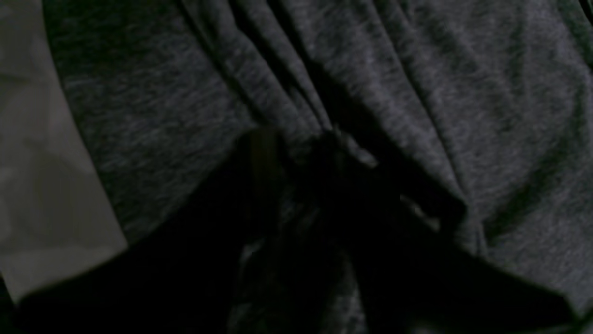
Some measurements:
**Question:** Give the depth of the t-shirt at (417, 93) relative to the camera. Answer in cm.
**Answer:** About 11.8cm.

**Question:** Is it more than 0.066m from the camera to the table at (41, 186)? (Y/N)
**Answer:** Y.

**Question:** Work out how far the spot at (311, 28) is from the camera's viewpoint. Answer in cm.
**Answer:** About 10.7cm.

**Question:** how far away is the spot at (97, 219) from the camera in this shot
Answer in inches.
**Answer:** About 3.9in.

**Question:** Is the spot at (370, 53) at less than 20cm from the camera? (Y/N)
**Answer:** Y.

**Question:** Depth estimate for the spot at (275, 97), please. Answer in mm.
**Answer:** About 103mm.

